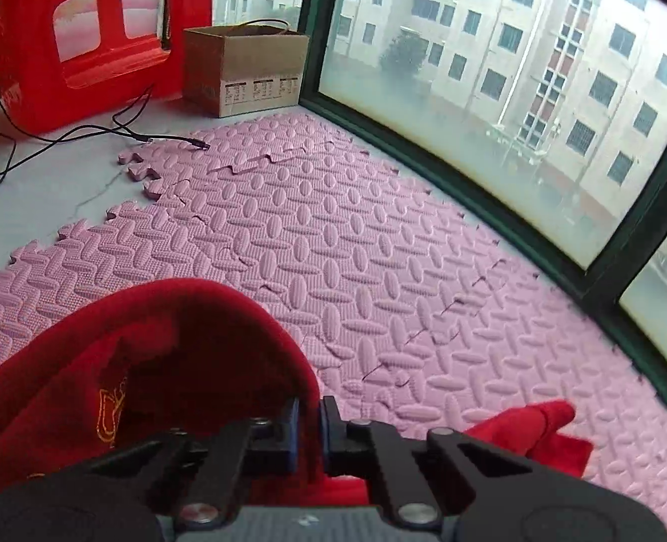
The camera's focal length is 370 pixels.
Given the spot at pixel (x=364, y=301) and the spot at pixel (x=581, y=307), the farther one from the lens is the spot at pixel (x=581, y=307).
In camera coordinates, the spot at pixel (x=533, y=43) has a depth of 360 millimeters.
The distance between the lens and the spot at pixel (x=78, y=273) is 259 millimeters.
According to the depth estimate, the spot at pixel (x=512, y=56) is 391 millimeters from the camera.
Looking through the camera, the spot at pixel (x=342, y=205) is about 395 millimeters away.
